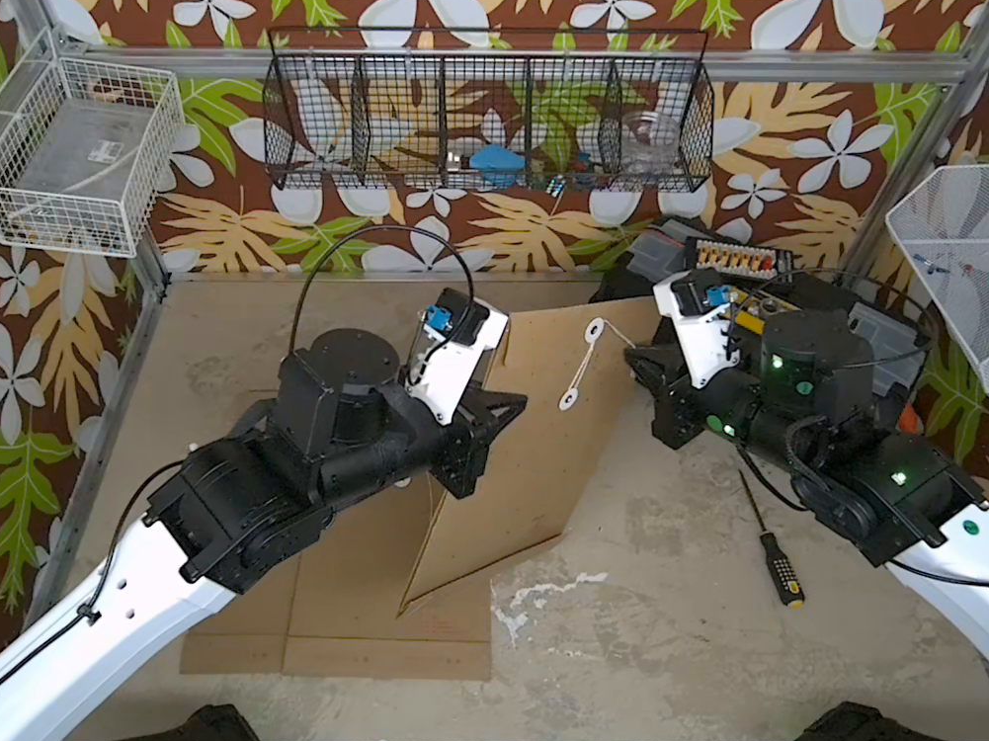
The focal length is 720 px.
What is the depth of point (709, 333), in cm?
58.8
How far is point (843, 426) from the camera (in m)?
0.501
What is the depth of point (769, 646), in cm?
85.9
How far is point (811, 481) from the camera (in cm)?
50.5
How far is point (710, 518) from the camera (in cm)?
95.9
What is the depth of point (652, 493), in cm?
98.1
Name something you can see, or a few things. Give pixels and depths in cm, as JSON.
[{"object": "black yellow screwdriver", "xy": [785, 576], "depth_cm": 88.2}]
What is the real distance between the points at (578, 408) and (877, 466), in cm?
25.6
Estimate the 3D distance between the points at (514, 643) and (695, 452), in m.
0.371
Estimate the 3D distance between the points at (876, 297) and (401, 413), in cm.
106.3
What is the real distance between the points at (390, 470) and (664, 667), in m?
0.524
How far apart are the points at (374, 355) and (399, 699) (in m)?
0.541
